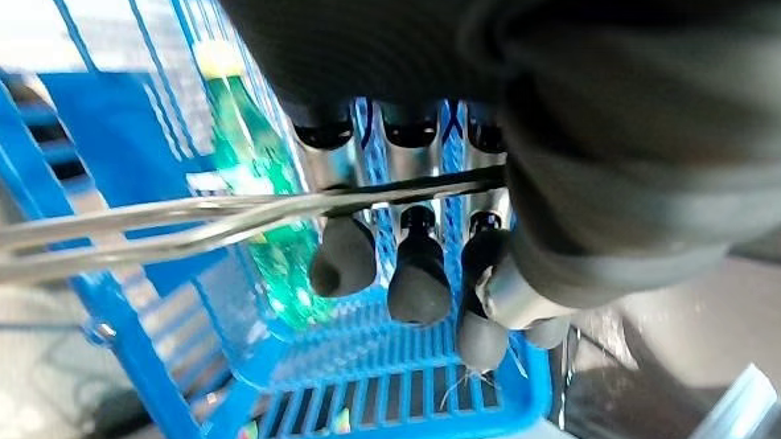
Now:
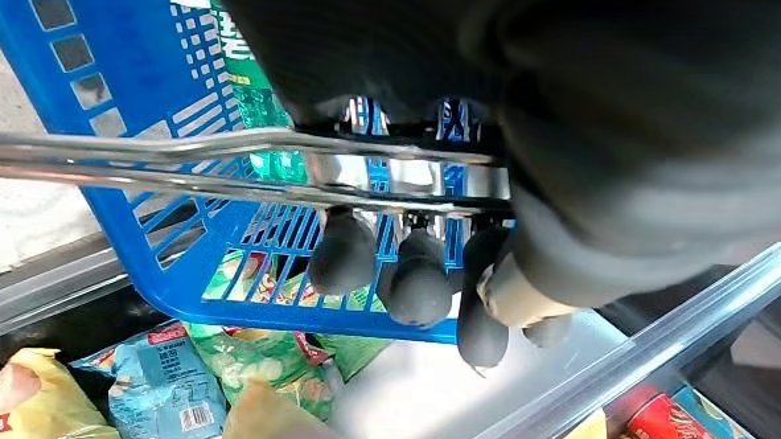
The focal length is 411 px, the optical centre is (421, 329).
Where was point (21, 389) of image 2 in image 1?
out of view
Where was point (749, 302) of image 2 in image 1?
[752, 430]
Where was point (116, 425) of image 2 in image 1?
out of view
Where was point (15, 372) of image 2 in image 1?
out of view
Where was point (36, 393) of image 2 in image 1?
out of view
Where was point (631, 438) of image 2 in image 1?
out of view
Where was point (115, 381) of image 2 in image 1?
out of view
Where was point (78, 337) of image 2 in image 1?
out of view
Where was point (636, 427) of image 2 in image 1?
out of view
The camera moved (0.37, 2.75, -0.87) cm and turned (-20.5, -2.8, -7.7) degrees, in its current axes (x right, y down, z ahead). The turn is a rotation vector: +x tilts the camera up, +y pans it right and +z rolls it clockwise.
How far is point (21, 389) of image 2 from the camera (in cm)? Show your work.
Same point in image 1: out of view, so can't triangulate
Depth ≈ 44.0 cm
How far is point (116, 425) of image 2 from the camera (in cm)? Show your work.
Same point in image 1: out of view, so can't triangulate
Depth ≈ 48.8 cm
